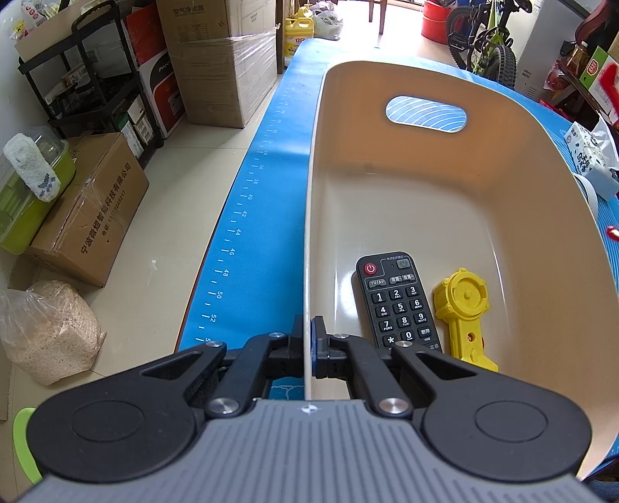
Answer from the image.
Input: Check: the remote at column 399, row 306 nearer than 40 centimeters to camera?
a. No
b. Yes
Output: b
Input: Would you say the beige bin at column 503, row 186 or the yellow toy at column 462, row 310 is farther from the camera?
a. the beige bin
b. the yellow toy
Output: a
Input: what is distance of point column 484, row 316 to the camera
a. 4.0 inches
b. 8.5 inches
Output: b
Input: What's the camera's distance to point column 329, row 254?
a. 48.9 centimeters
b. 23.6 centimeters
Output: b
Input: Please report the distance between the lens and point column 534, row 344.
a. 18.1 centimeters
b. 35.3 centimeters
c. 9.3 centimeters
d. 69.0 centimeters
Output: a
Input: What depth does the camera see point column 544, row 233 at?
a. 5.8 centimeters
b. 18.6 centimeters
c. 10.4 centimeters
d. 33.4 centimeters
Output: b
